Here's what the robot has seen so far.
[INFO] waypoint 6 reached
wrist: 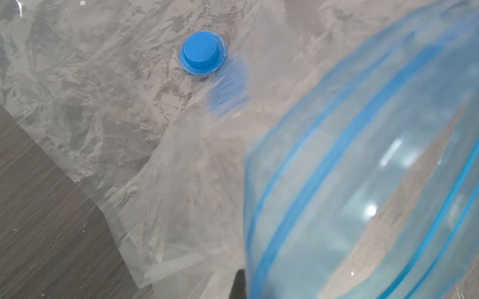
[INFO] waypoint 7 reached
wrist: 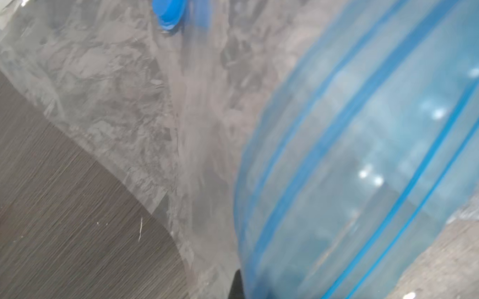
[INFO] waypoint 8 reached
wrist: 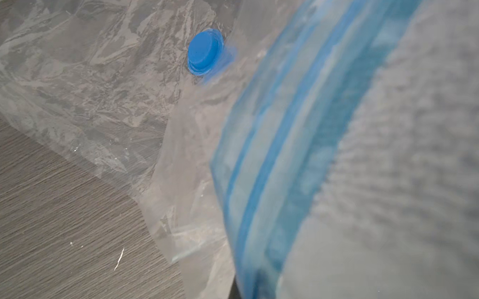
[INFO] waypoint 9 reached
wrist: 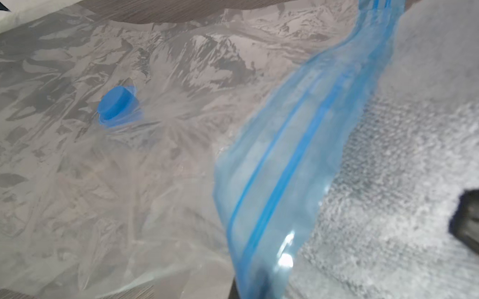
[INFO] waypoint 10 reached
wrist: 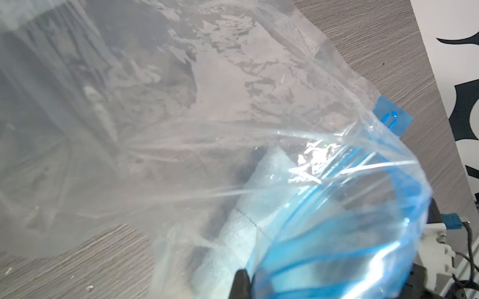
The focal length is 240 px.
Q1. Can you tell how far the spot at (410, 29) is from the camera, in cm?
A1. 42 centimetres.

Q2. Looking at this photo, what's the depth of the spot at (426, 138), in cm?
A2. 41 centimetres.

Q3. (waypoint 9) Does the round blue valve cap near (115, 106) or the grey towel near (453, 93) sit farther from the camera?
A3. The round blue valve cap.

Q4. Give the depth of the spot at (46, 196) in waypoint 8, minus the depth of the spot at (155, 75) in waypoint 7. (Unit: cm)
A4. 4 centimetres.

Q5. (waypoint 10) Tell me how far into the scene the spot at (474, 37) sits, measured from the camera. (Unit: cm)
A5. 42 centimetres.

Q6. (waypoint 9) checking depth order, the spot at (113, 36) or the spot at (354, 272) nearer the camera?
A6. The spot at (354, 272).

